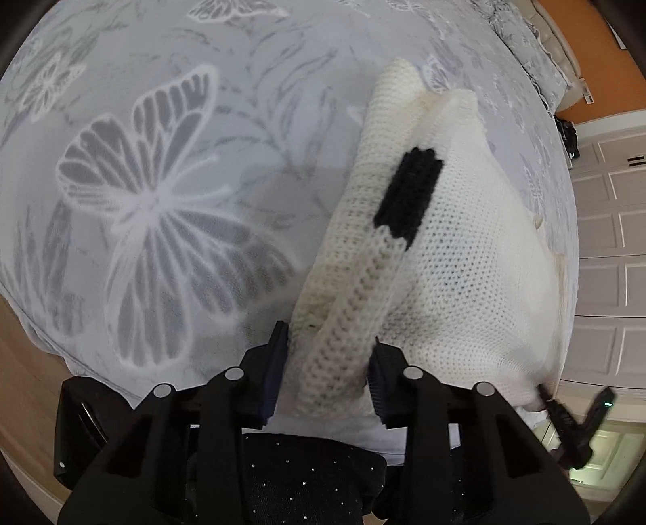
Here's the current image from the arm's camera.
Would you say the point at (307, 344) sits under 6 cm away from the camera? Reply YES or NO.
NO

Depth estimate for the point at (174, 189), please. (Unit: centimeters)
10.4 cm

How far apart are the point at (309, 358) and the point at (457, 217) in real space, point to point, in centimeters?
12.5 cm

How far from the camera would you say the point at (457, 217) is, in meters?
0.140 m

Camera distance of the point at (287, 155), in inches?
5.1 in

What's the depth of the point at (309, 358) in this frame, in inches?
3.9 in

